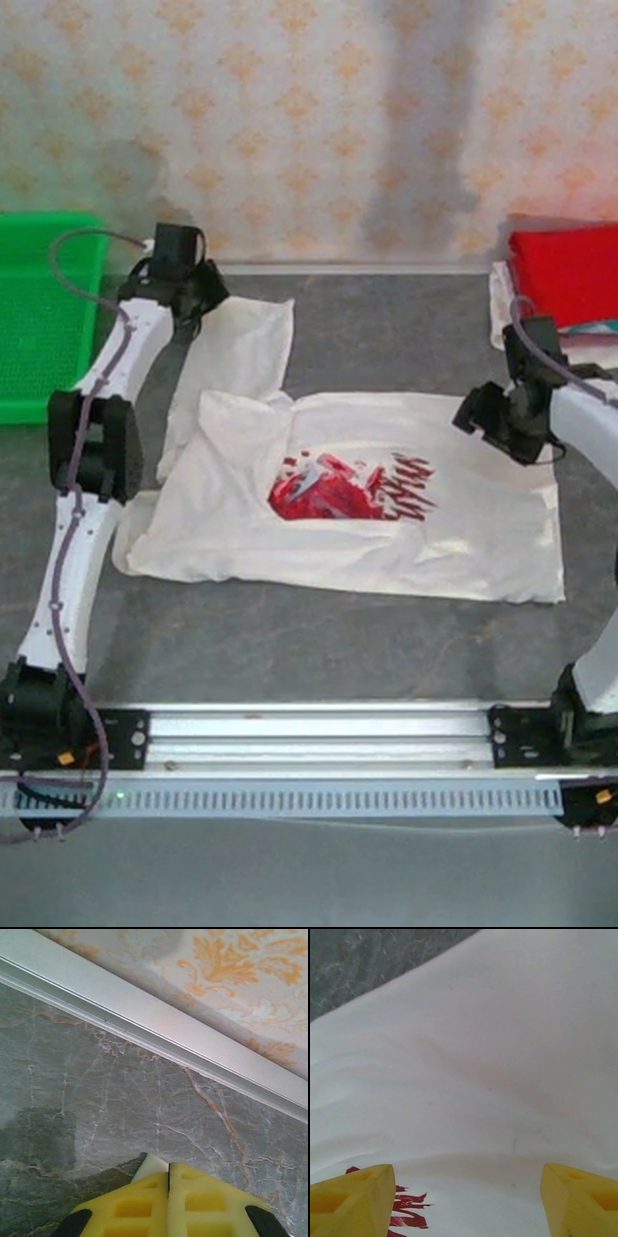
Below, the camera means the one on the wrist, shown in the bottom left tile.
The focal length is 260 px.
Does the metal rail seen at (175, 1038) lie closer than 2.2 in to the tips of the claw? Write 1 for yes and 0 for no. 0
